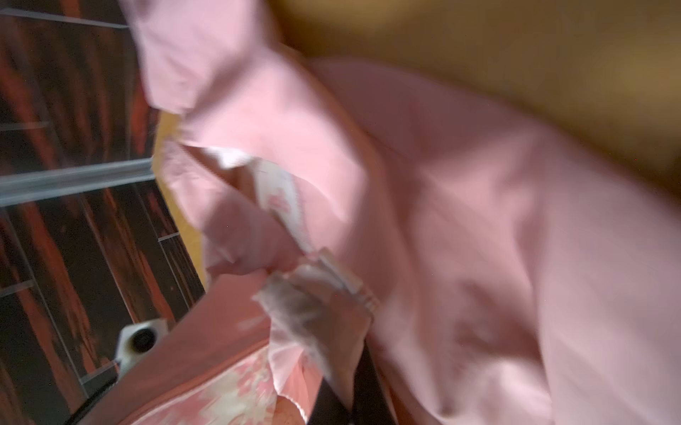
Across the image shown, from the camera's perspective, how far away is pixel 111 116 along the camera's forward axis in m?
0.475

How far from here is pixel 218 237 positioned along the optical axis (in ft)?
0.978

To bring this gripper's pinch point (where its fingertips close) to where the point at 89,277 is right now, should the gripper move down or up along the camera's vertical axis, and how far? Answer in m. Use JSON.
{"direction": "down", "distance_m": 0.102}

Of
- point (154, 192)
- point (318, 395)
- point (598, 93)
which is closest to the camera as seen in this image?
point (318, 395)

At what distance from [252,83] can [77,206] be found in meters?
0.765

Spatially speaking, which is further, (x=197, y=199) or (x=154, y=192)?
(x=154, y=192)

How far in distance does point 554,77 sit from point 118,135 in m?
0.752

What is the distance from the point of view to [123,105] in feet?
1.518

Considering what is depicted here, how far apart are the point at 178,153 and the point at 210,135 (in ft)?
0.406

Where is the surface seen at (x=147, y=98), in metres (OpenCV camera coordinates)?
(-0.401, -0.210, 0.476)

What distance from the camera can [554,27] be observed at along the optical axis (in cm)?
10.3

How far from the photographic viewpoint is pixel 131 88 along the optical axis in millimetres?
437

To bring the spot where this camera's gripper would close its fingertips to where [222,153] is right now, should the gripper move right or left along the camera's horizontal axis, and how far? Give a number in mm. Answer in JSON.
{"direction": "left", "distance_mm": 140}

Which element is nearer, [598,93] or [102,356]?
[598,93]

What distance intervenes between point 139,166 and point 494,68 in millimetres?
869

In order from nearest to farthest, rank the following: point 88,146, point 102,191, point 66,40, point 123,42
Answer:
point 66,40 < point 123,42 < point 88,146 < point 102,191

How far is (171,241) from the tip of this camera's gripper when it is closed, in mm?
801

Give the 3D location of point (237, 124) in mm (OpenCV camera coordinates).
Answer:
(-78, -58, 171)

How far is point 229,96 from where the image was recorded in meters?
0.160

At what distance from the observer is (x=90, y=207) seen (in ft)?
2.005

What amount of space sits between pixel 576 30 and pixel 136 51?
54.1 cm

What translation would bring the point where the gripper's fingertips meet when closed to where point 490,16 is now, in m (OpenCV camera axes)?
(0.070, -0.138, 0.020)

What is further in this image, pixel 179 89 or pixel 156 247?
pixel 156 247

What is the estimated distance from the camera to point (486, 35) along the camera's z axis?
117 mm

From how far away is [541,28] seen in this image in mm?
105

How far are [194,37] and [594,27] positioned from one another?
292 millimetres

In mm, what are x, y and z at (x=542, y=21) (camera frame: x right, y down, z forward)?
(85, -78, 104)
